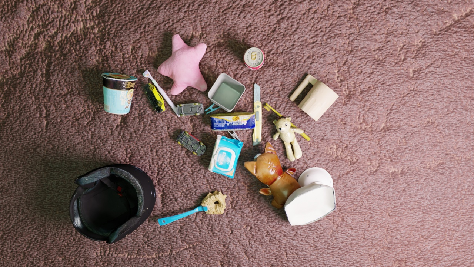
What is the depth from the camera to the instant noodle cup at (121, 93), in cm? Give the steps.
Edges: (119, 73), (119, 114)
Actual span across the line of sight ≈ 13.5 cm
Apparent span = 114 - 73 = 41 px
Focal length ≈ 340 px
Distance = focal length × actual span / apparent span = 340 × 13.5 / 41 = 112.0 cm
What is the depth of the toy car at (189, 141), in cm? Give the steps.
Edges: (178, 134), (204, 152)
Actual span across the line of sight ≈ 10.7 cm
Apparent span = √((204 - 178)² + (152 - 134)²) = 32 px
Distance = focal length × actual span / apparent span = 340 × 10.7 / 32 = 113.7 cm
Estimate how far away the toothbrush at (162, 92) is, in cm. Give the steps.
Edges: (143, 72), (180, 116)
Actual span across the line of sight ≈ 19.3 cm
Apparent span = √((180 - 143)² + (116 - 72)²) = 57 px
Distance = focal length × actual span / apparent span = 340 × 19.3 / 57 = 115.1 cm
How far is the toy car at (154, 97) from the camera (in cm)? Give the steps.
Edges: (148, 83), (162, 111)
Actual span across the line of sight ≈ 10.6 cm
Apparent span = √((162 - 148)² + (111 - 83)²) = 31 px
Distance = focal length × actual span / apparent span = 340 × 10.6 / 31 = 116.3 cm
